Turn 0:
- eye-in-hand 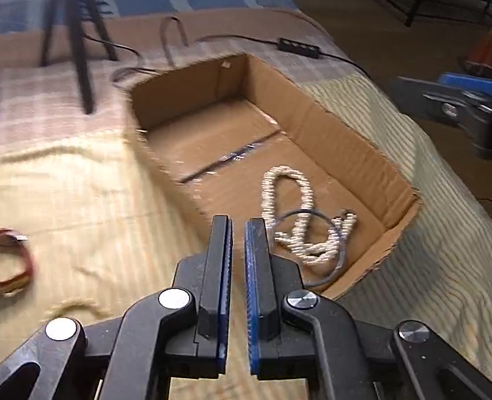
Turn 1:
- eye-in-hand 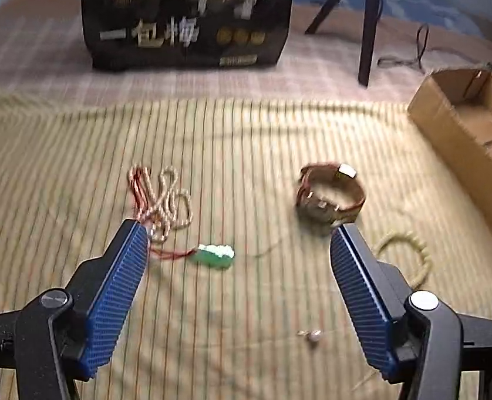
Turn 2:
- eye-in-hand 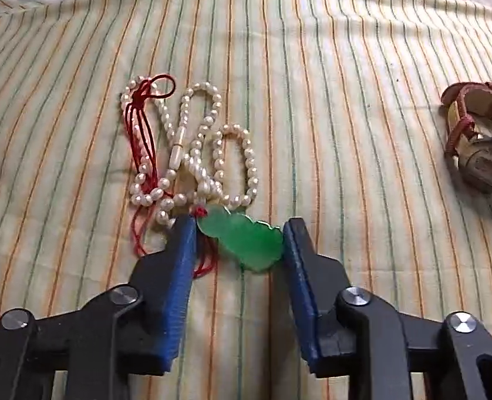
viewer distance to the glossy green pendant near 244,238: 0.121 metres.
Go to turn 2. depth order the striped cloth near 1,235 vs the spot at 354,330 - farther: The striped cloth near 1,235.
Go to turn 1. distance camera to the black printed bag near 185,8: 0.349 metres.
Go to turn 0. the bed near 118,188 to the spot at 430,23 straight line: 2.092 metres.
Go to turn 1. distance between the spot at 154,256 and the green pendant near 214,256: 0.045 metres.
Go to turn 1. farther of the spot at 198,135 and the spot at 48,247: The spot at 198,135.
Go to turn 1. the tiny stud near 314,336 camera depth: 0.253 metres.
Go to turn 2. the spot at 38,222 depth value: 0.118 metres.
